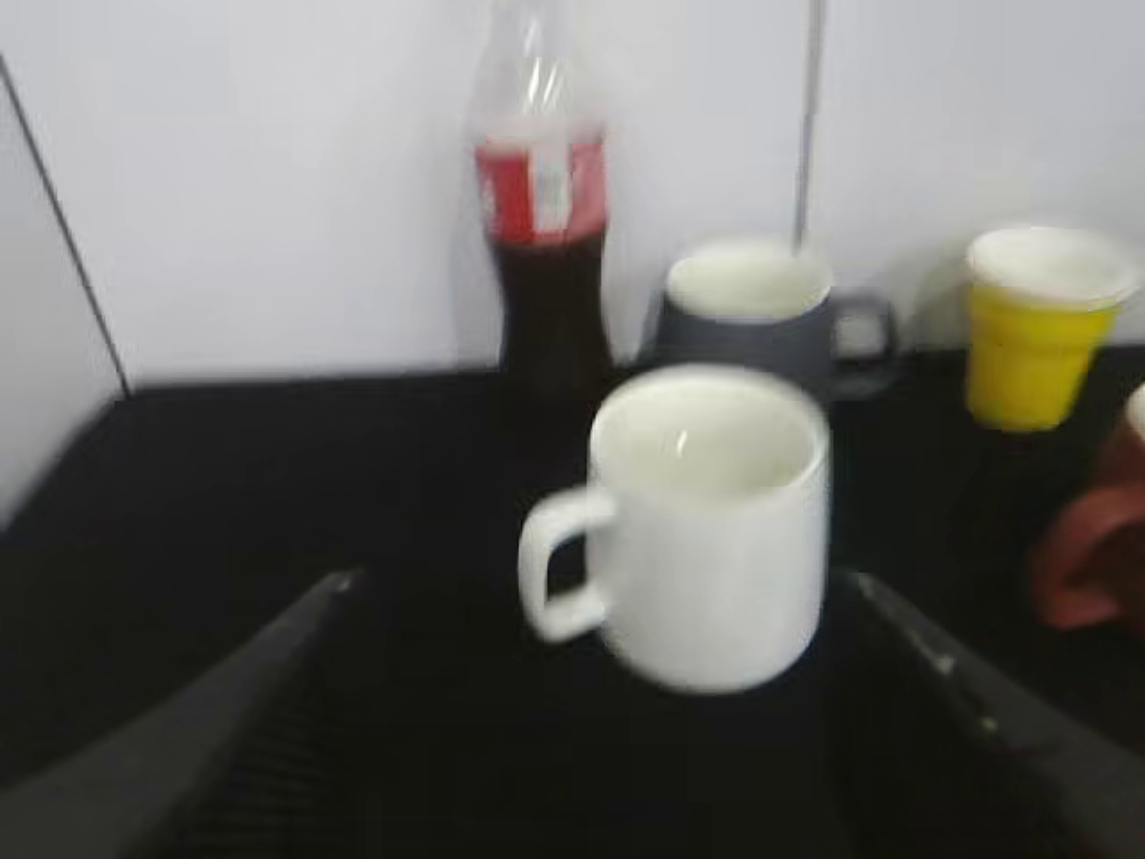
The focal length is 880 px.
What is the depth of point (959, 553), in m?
0.347
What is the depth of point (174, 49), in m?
0.425
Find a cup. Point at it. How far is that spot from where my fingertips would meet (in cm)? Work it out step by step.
Where the fingertips would meet: at (592, 660), depth ≈ 12.0 cm
Cup: at (1051, 287), depth ≈ 41.3 cm
Forward = object depth - fingertip depth = 41.3 - 12.0 = 29.3 cm
Right of the fingertips ≈ 22.0 cm
Down from the fingertips ≈ -8.8 cm
Distance = sqrt(forward^2 + right^2 + down^2) = sqrt(29.3^2 + 22.0^2 + (-8.8)^2) = 37.7 cm
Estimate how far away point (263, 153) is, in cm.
45.3
